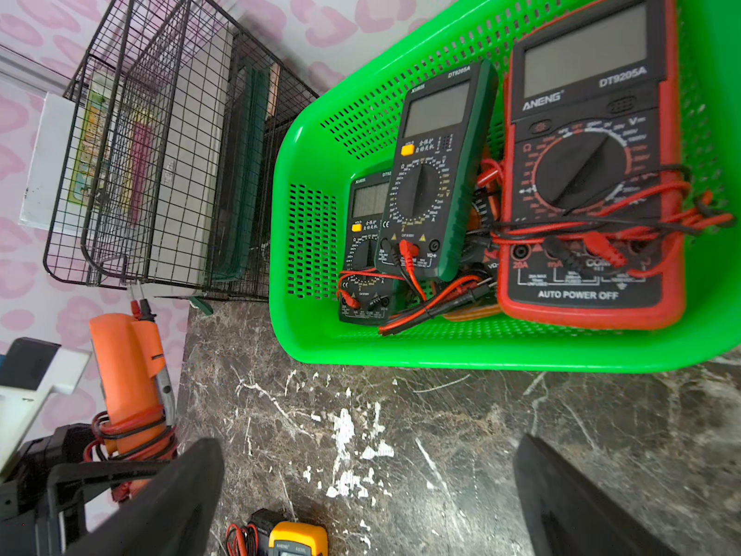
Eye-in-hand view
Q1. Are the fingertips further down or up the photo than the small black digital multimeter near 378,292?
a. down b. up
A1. a.

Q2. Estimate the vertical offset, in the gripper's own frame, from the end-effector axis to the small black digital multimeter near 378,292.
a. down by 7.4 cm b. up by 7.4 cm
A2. a.

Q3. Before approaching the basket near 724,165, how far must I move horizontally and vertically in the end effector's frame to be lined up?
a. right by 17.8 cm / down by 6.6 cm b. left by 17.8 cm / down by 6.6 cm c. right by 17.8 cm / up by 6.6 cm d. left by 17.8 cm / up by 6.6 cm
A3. c.

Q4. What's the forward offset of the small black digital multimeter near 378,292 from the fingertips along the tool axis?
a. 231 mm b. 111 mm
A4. a.

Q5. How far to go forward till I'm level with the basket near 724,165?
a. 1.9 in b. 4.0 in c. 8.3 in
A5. b.

